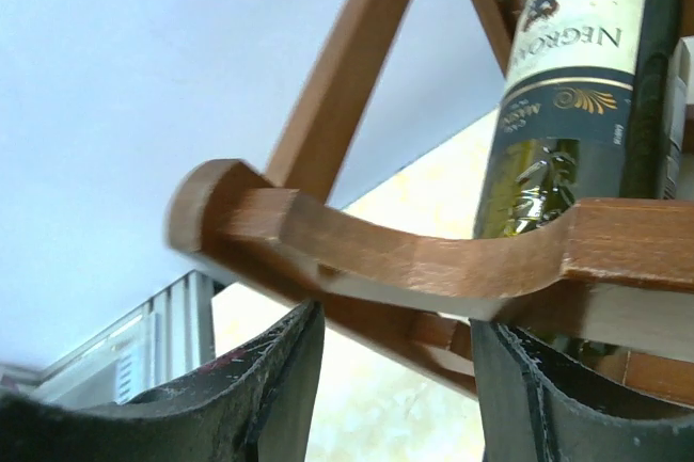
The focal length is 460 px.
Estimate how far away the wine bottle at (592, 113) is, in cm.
18.1
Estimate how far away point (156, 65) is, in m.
0.375
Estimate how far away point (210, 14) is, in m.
0.359
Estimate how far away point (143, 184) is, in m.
0.453
